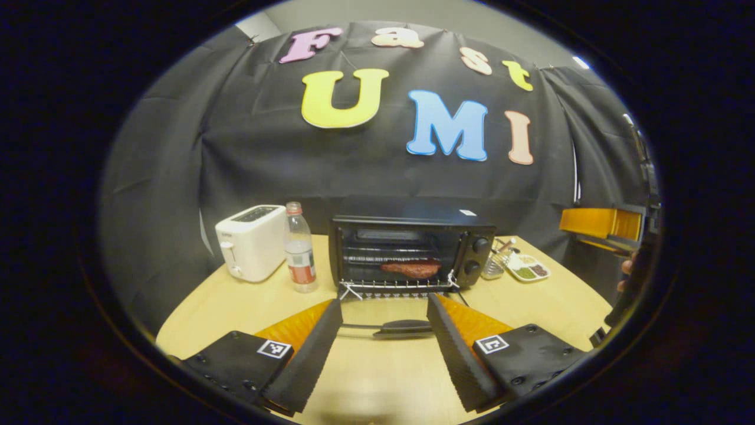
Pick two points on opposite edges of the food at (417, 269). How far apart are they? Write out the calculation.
True size ≈ 12.0 cm
Edges: (390, 271), (440, 268)
Size in pixels = sqrt((440 - 390)^2 + (271 - 268)^2) = 50 px
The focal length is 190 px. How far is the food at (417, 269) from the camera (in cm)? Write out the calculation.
Distance = focal length * true size / size in pixels = 190 * 12.0 / 50 = 45.6 cm
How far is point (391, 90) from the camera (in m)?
0.59
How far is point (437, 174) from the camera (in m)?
0.71
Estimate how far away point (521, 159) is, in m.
0.69
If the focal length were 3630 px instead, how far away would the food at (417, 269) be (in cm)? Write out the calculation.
Distance = focal length * true size / size in pixels = 3630 * 12.0 / 50 = 871.2 cm
